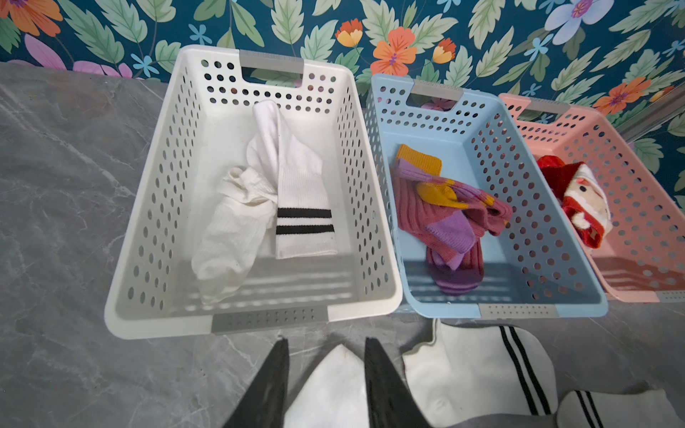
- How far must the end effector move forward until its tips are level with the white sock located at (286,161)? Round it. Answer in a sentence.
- Counting only the direction the gripper points, the white sock located at (286,161) is ahead of the jaw tips by 20 cm.
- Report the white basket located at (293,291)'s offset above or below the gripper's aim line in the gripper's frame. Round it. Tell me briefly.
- The gripper should go 10 cm down.
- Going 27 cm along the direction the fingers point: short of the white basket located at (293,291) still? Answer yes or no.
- no
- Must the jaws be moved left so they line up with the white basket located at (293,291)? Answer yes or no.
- yes
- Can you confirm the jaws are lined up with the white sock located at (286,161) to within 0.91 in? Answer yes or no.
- no
